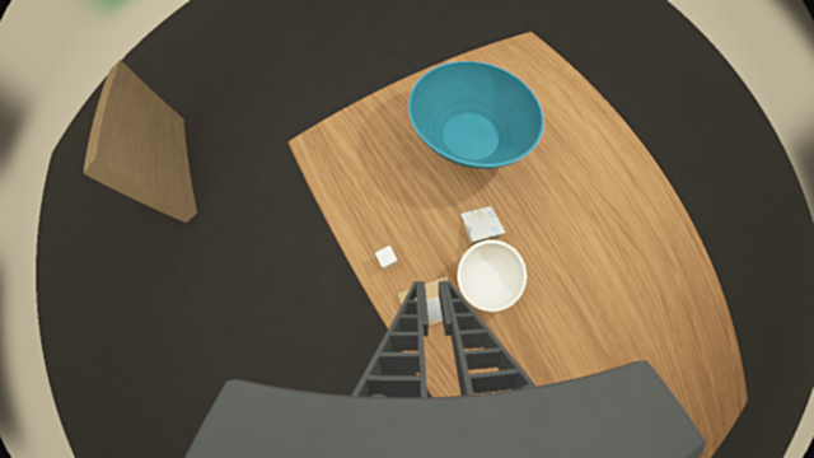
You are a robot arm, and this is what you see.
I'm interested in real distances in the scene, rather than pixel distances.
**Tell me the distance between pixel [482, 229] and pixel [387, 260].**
About 13.2 cm.

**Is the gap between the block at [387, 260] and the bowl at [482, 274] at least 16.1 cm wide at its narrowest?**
No.

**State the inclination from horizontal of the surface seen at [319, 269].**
About 0°.

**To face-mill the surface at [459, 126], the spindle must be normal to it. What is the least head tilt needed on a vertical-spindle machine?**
About 0°.

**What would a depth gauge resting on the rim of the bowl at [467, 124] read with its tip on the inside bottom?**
About 7.4 cm.

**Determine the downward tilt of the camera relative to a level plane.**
About 74°.

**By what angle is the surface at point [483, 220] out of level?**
About 27°.

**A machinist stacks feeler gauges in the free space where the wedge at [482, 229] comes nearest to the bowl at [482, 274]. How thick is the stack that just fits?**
About 0.8 cm.

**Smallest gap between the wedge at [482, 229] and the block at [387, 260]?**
About 10.1 cm.

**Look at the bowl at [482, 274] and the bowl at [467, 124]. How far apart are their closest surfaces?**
About 9.0 cm.

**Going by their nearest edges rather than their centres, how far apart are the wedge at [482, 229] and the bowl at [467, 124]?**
About 5.7 cm.

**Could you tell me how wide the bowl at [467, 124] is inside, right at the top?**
About 18.4 cm.

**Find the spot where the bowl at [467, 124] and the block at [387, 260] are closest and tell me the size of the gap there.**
About 13.3 cm.

